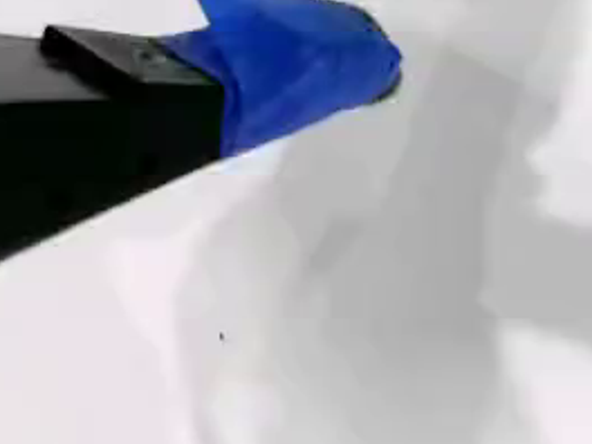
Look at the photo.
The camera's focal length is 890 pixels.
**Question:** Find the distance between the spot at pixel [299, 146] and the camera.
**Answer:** The spot at pixel [299, 146] has a depth from the camera of 129 mm.

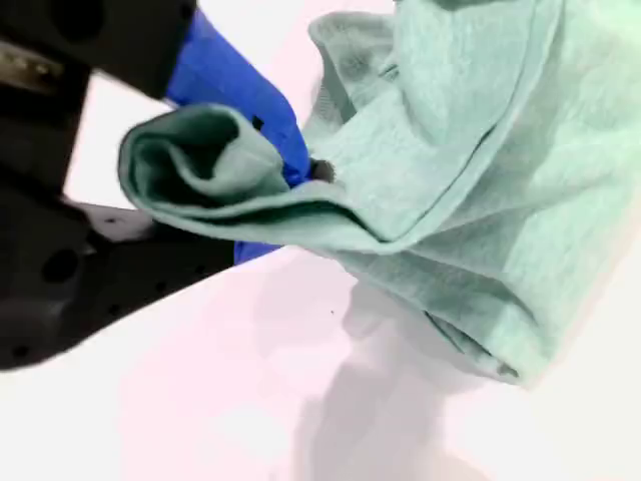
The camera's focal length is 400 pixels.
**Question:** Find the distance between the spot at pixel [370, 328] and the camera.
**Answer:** The spot at pixel [370, 328] has a depth from the camera of 145 mm.

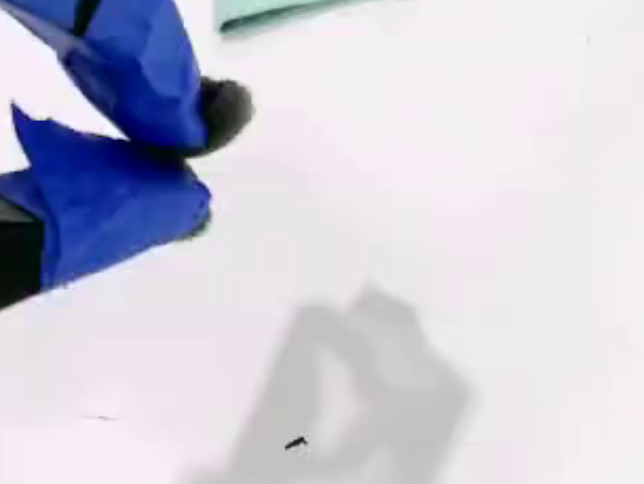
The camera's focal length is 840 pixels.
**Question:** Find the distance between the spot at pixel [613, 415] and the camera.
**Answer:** The spot at pixel [613, 415] has a depth from the camera of 131 mm.

